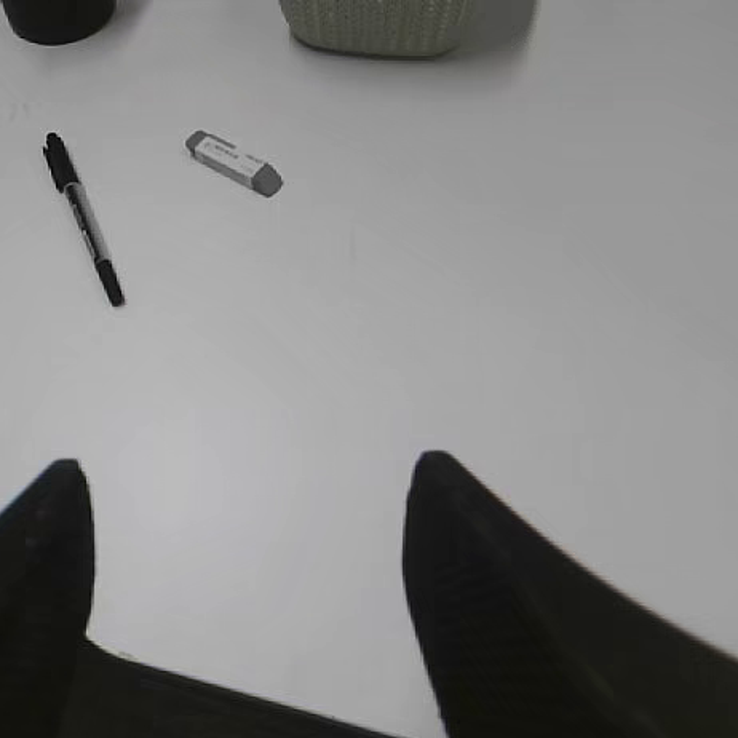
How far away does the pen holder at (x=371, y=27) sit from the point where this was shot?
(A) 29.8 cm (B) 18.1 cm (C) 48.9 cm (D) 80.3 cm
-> C
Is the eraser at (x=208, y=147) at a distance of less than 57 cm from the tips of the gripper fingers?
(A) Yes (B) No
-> A
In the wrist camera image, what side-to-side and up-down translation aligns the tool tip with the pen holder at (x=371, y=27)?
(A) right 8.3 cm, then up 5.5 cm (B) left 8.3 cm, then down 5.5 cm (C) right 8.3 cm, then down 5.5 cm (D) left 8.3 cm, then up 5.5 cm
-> A
